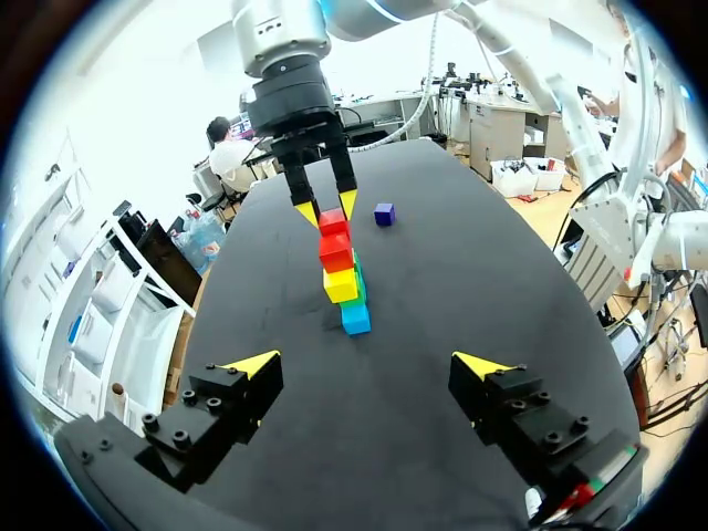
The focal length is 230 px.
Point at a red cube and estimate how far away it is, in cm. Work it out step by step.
Position in the image: (335, 246)
Edge pixels: (332, 235), (339, 270)
Size in the image = sqrt((339 - 332)**2 + (270 - 235)**2) = 36 px
Physical size ~ 3.8 cm
Distance = focal length * physical size / size in the image = 230 * 3.8 / 36 = 24.3 cm
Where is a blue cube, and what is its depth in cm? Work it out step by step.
Position in the image: (355, 315)
Edge pixels: (342, 321), (368, 318)
Size in the image = sqrt((368 - 342)**2 + (321 - 318)**2) = 26 px
Physical size ~ 3.2 cm
Distance = focal length * physical size / size in the image = 230 * 3.2 / 26 = 28.3 cm
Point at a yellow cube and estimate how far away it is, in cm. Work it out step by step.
Position in the image: (340, 284)
Edge pixels: (324, 287), (356, 284)
Size in the image = sqrt((356 - 324)**2 + (287 - 284)**2) = 32 px
Physical size ~ 3.4 cm
Distance = focal length * physical size / size in the image = 230 * 3.4 / 32 = 24.4 cm
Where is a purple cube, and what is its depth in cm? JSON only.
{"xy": [384, 212], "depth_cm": 41.6}
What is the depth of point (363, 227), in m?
0.448
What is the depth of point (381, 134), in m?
2.454
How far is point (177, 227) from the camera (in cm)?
166.5
